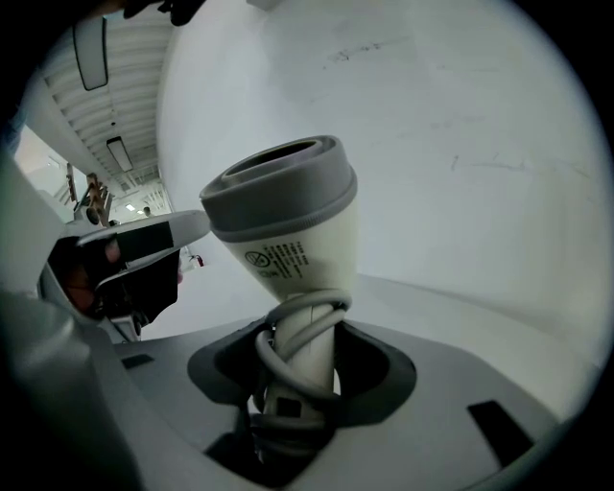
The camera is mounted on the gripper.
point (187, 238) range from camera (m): 0.101
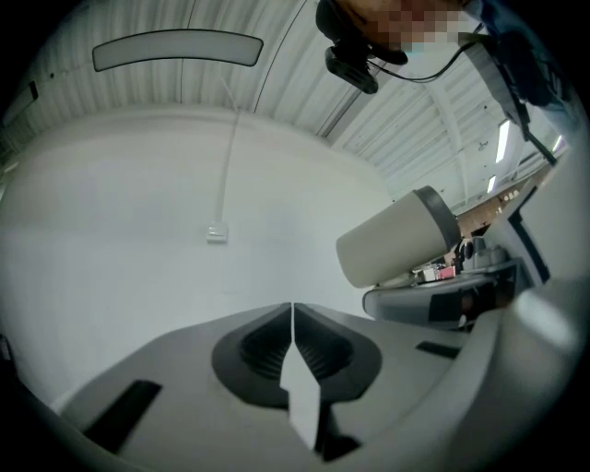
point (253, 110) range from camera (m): 0.993
